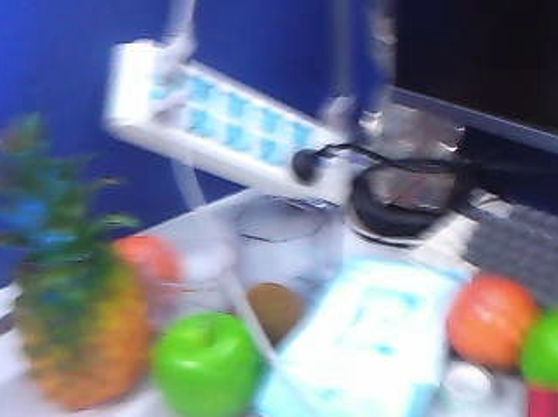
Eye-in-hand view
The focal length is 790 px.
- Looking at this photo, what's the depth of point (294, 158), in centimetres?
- Point (294, 158) sits about 84.7cm away.
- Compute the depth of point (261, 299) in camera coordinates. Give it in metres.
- Point (261, 299) sits about 0.642m away.
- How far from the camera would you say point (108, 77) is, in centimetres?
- 80.9cm.
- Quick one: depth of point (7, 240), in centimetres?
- 60.6cm from the camera.
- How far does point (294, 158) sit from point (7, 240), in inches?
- Roughly 13.0in in a straight line.
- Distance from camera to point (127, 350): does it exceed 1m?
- No.
